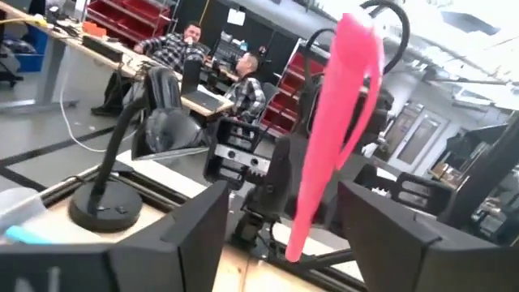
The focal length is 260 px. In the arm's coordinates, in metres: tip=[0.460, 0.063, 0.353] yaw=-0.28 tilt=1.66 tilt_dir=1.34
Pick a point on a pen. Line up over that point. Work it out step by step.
Pen: pixel (332, 129)
Where the gripper would land: (285, 194)
Error right in the picture ≈ 0.000 m
Error up in the picture ≈ -0.014 m, after correcting for the viewing angle (in raw pixels, the point is above the landing spot)
Picture right, in the arm's axes = (cos(yaw), sin(yaw)) = (cos(-0.28), sin(-0.28)) = (0.961, -0.276)
Picture up, in the arm's axes = (-sin(yaw), cos(yaw)) = (0.276, 0.961)
Move = error right * picture right + error up * picture up = 0.000 * (0.961, -0.276) + (-0.014) * (0.276, 0.961) = (-0.004, -0.013) m
New position = tip + move = (0.460, 0.063) + (-0.004, -0.013) = (0.456, 0.050) m
Distance to move = sqrt((-0.004)^2 + (-0.013)^2) = 0.014 m
Lined up to begin with (within 0.02 m)? 0.014 < 0.02, so yes
